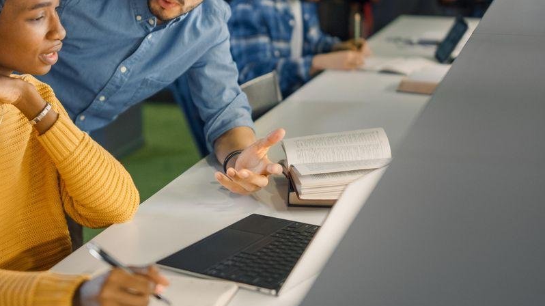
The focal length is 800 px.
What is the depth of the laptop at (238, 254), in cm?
140.3
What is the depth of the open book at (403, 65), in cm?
311.9
